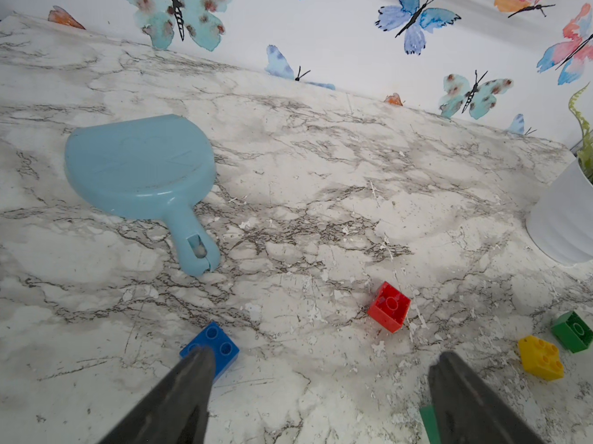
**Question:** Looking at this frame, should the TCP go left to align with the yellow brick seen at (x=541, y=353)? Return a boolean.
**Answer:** False

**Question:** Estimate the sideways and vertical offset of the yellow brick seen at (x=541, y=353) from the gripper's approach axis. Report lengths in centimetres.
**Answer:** 23.5 to the right, 19.6 down

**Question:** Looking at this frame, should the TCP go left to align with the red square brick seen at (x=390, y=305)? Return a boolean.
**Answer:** False

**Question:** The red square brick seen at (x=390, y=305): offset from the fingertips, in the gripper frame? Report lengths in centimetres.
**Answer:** 7.2 to the right, 14.1 down, 15.8 forward

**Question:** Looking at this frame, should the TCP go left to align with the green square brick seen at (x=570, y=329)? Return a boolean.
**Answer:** False

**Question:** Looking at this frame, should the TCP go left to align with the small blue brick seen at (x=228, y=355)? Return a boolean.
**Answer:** True

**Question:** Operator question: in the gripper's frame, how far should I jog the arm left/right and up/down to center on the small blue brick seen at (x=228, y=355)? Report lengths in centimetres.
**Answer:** 6.9 to the left, 11.7 down

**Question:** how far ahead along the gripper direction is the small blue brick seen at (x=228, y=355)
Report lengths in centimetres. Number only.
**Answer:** 8.8

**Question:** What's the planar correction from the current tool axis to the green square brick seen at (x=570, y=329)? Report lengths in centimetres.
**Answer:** 28.9 to the right, 19.7 down

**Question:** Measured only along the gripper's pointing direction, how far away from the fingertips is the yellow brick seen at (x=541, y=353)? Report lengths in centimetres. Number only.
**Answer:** 14.8

